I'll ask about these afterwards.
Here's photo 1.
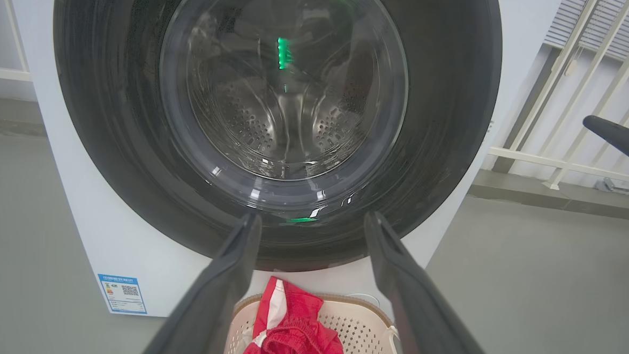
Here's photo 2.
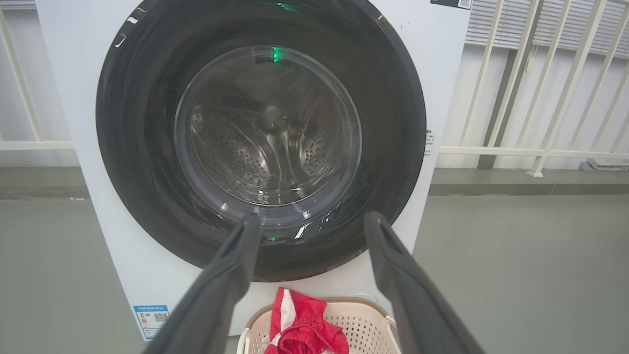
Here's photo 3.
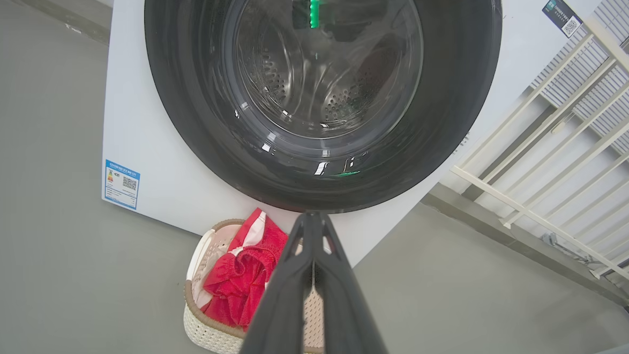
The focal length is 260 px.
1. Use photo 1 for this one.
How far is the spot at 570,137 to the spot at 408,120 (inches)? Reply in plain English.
It's about 68.7 in.
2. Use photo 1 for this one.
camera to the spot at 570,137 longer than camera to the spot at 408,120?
Yes.
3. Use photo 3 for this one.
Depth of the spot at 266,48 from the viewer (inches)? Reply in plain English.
It's about 19.5 in away.
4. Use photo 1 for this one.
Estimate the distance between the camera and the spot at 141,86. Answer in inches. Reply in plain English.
Approximately 13.8 in.
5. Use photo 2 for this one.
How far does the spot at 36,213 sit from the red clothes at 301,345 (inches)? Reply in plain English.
It comes to 49.5 in.
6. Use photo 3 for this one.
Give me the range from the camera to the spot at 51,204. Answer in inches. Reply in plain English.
20.8 in, roughly.
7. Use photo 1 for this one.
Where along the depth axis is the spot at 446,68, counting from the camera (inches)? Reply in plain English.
That's 12.9 in.
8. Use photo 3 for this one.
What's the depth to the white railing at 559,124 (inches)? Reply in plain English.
It's roughly 57.2 in from the lens.
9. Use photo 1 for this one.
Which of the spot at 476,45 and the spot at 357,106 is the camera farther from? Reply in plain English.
I think the spot at 357,106.
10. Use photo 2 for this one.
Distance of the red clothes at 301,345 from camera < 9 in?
No.
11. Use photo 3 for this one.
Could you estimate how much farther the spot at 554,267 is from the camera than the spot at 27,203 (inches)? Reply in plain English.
The spot at 554,267 sits 50.8 in further back.
